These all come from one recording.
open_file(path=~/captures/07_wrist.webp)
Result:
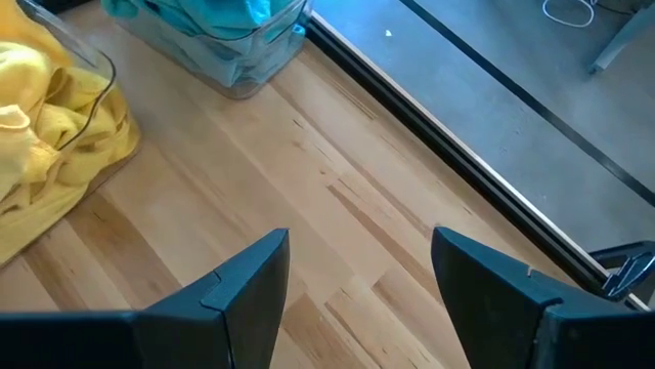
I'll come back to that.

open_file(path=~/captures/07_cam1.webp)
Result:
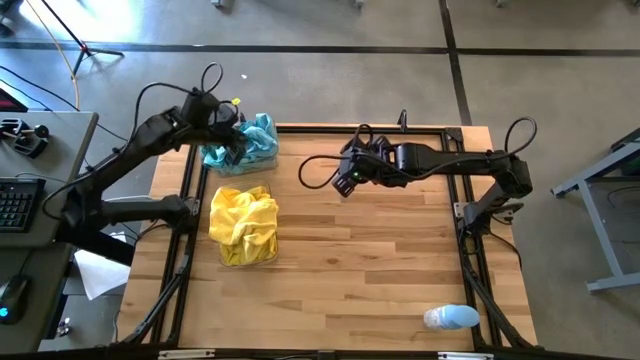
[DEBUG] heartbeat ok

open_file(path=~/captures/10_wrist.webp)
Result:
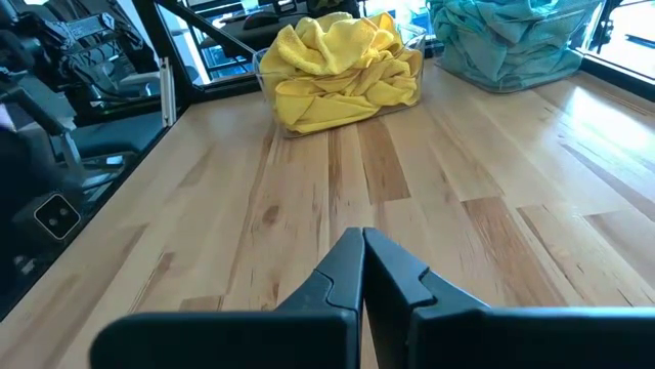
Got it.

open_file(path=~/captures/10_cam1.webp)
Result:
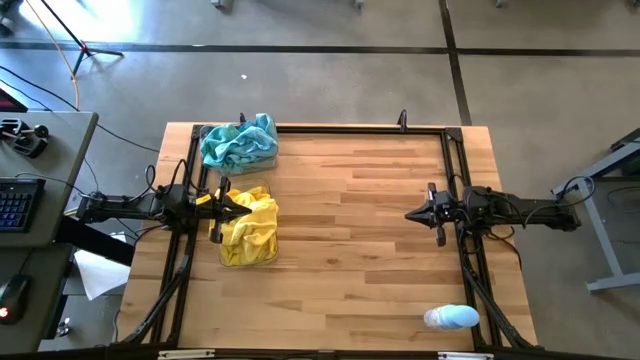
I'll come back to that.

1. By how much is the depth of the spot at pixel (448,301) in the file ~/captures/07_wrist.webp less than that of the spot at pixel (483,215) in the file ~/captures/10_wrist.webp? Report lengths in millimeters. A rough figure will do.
213 mm
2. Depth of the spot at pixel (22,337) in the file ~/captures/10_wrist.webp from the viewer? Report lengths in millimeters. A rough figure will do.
Approximately 291 mm
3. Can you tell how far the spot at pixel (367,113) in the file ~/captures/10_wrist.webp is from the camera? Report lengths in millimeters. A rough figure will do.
Approximately 507 mm
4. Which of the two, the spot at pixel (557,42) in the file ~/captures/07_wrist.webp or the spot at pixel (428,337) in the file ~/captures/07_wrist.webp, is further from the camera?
The spot at pixel (557,42) in the file ~/captures/07_wrist.webp
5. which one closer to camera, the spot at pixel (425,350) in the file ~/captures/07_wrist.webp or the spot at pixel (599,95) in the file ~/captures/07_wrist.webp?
The spot at pixel (425,350) in the file ~/captures/07_wrist.webp
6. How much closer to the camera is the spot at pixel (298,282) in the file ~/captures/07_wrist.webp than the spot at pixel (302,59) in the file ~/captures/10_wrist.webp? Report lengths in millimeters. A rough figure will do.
121 mm
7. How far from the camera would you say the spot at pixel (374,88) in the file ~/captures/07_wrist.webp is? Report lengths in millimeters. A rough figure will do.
Approximately 441 mm
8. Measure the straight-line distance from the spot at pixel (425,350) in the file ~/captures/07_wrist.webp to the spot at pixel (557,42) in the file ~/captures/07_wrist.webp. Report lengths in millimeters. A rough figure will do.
Approximately 2229 mm
